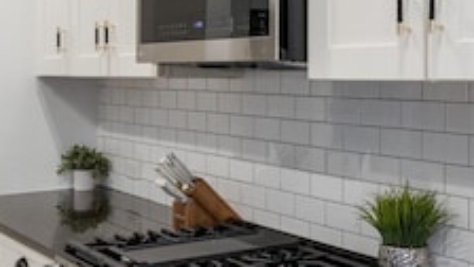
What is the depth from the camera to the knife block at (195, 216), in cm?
270.3
